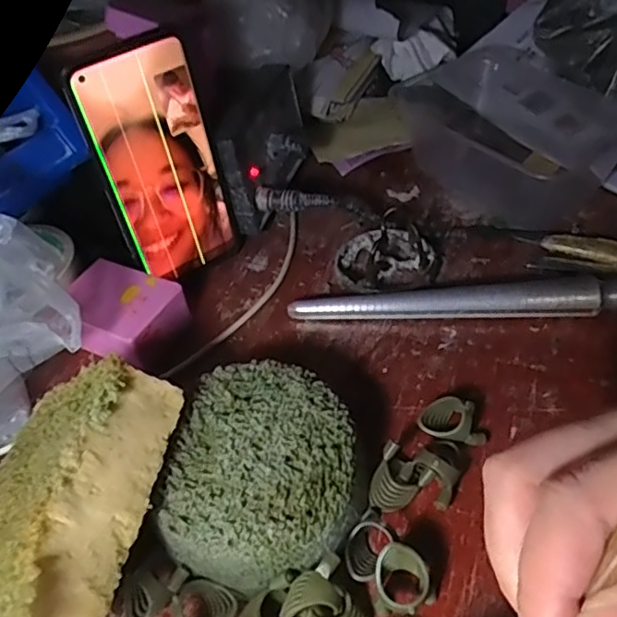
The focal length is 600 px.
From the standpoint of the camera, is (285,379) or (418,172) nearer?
(285,379)

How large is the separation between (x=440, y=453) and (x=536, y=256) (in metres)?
0.177

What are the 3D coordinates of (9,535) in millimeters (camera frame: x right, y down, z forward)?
(-116, 88, 233)

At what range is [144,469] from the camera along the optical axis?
0.862 feet

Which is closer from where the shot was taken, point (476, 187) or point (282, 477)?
point (282, 477)

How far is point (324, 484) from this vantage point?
0.877ft

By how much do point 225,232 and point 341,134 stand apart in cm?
16.7

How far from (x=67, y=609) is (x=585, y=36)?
1.668 feet

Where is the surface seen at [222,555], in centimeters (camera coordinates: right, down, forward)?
(-3.7, 10.5, 25.6)

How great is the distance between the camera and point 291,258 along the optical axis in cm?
43.5

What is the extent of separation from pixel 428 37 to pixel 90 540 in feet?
1.594

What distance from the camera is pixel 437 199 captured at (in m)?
0.471

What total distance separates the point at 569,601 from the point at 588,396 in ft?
0.705

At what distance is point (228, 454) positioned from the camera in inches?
10.96

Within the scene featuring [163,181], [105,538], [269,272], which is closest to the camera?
[105,538]

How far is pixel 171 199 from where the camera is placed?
39.0 centimetres

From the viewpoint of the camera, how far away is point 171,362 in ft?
1.221

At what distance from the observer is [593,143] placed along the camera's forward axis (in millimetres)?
491

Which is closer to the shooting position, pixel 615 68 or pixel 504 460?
pixel 504 460

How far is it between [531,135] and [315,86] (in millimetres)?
187

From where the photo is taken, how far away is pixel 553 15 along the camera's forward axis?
480mm

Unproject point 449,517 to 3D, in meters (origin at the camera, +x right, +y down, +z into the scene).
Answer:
(0.069, 0.102, 0.293)

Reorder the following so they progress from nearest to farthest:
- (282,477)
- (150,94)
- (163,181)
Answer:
(282,477) → (150,94) → (163,181)
